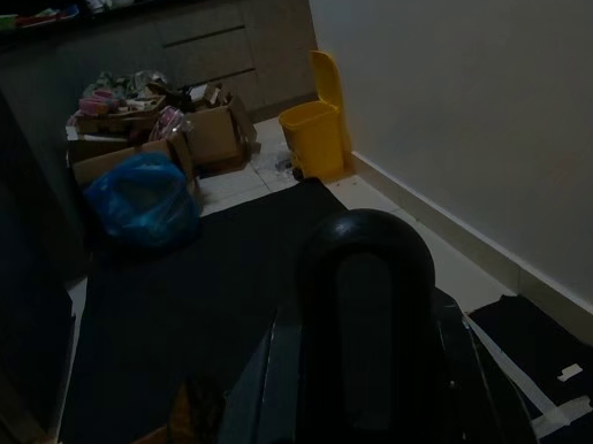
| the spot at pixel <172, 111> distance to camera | 173.3 cm |
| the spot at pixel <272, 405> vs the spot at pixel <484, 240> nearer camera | the spot at pixel <272, 405> |
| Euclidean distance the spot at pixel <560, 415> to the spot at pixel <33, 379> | 101.0 cm |
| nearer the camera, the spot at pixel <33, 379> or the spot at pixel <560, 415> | the spot at pixel <560, 415> |
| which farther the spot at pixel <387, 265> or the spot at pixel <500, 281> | the spot at pixel <500, 281> |
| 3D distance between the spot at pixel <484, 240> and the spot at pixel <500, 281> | 10.1 cm |
